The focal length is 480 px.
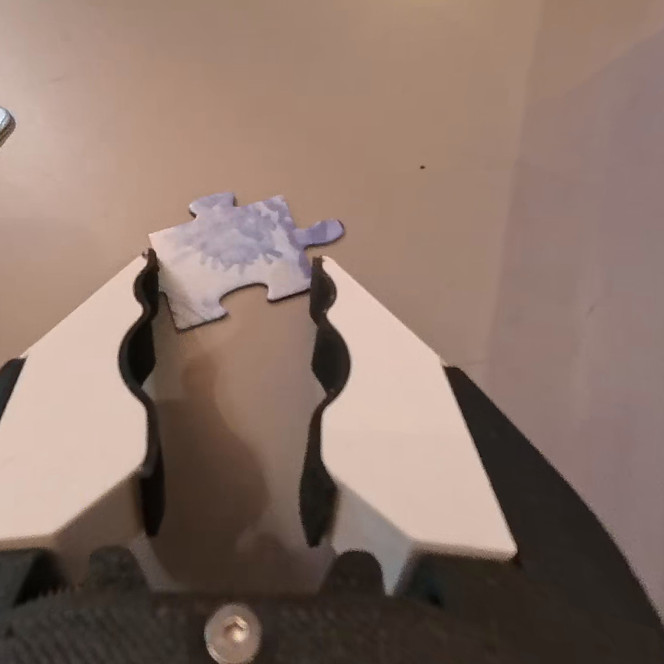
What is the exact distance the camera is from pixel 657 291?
0.179m

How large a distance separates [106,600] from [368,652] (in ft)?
0.092

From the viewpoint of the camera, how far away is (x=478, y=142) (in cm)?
17.9

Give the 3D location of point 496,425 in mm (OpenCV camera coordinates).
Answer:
(26, 15, 88)

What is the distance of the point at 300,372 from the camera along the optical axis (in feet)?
0.489

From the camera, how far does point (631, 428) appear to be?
0.546 feet

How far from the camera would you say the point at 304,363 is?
150mm

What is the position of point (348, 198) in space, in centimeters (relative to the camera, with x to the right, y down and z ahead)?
(0.4, -4.6, 16.5)

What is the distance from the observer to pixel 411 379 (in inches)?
3.71

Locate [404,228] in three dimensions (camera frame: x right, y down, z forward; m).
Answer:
(0.022, -0.035, 0.166)

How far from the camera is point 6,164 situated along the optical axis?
0.141m

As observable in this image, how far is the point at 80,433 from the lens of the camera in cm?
7.2

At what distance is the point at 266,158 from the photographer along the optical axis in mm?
161

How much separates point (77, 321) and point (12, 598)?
0.186 feet
